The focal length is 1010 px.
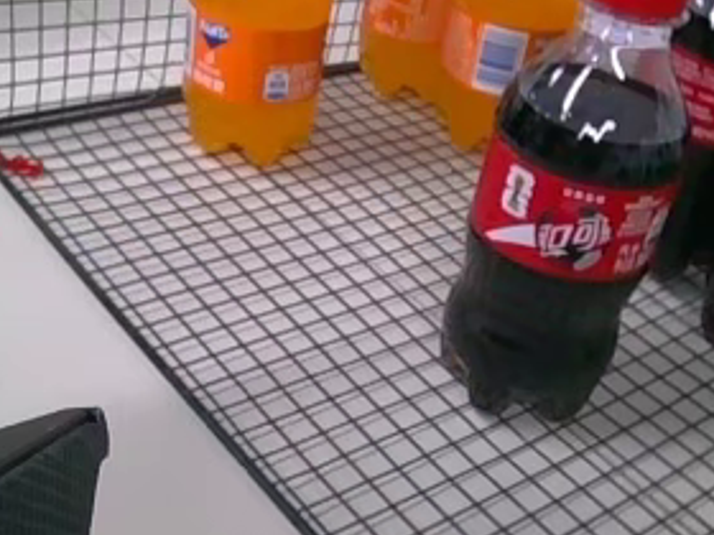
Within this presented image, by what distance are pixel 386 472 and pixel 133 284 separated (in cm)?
12.6

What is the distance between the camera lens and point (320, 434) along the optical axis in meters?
0.334

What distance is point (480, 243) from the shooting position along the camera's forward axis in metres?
0.330

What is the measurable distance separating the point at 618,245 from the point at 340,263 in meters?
0.136

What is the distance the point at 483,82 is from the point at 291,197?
0.352 ft

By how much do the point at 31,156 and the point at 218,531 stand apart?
0.221 m

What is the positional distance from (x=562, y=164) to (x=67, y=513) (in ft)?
0.786

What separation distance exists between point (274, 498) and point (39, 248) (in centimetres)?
15.2

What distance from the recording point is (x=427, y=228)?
0.452 metres

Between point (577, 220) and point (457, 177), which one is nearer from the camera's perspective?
point (577, 220)

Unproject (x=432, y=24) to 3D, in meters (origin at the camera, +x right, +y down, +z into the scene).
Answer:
(0.037, -0.119, 0.513)

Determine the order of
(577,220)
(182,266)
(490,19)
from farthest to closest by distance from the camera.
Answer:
(490,19), (182,266), (577,220)

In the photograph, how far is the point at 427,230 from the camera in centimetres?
45.0

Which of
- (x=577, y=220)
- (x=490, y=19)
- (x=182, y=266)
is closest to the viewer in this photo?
(x=577, y=220)

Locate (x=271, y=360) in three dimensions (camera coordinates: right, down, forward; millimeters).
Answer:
(-30, 33, 361)

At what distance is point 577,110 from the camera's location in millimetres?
304

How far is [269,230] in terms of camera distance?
429 mm

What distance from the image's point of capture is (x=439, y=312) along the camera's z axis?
405 millimetres

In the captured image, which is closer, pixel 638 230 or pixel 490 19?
pixel 638 230

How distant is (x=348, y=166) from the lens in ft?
1.594

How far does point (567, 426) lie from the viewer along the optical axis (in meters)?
0.363

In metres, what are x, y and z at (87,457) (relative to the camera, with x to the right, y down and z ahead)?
(-0.025, 0.018, 0.094)
